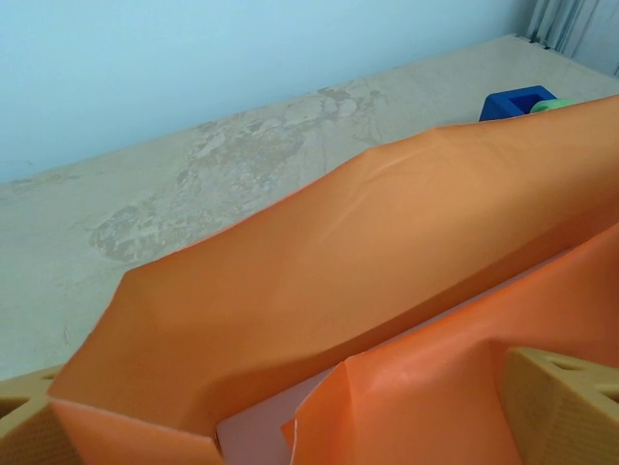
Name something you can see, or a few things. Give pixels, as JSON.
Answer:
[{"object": "orange paper", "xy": [319, 262]}]

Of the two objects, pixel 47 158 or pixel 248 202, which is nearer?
pixel 248 202

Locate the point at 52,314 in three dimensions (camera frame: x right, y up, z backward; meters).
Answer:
(-0.206, -0.069, -0.304)

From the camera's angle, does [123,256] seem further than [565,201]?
Yes

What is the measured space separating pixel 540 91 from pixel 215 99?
1.258 feet

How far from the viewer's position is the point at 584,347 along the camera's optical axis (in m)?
0.096

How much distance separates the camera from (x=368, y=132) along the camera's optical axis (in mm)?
446

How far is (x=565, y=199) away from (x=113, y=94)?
0.487 m

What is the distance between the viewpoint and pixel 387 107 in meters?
0.480

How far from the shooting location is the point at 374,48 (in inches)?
22.61

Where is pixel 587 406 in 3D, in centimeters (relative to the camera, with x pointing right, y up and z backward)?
(4.9, -3.0, -6.5)

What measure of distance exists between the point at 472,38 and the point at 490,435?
719mm

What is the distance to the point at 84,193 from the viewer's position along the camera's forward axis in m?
0.406

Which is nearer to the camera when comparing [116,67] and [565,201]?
[565,201]

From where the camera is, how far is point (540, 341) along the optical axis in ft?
0.318

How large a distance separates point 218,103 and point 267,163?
16.2 centimetres

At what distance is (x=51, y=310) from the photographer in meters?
0.307

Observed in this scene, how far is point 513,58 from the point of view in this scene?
0.546m
